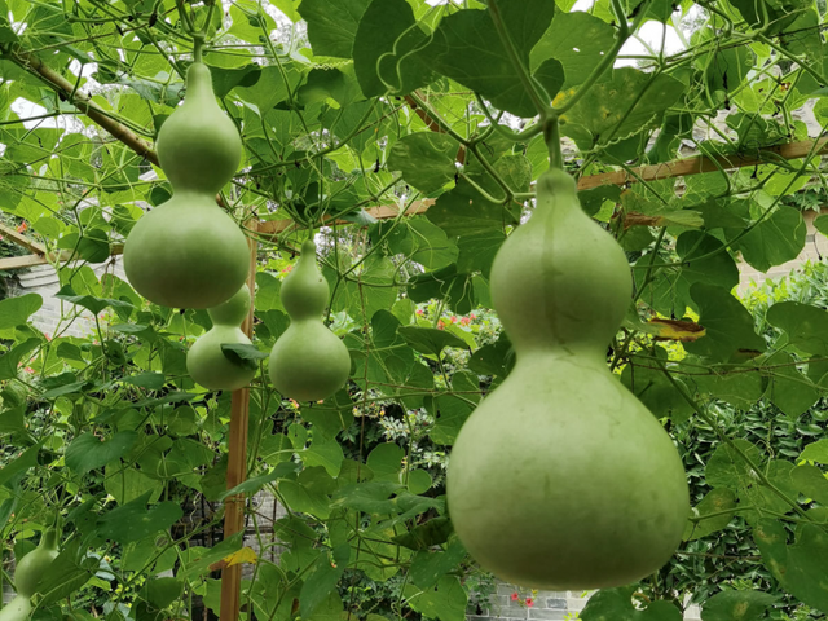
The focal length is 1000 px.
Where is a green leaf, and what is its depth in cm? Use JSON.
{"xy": [621, 105], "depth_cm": 92.3}
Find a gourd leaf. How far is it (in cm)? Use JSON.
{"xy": [139, 519], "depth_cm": 133.4}
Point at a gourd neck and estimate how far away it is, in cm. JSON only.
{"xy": [305, 287], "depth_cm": 124.8}
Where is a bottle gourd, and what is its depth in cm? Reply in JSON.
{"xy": [563, 422], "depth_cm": 63.4}
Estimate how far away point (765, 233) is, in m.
1.38
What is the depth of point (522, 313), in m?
0.70
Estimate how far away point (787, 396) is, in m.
1.28
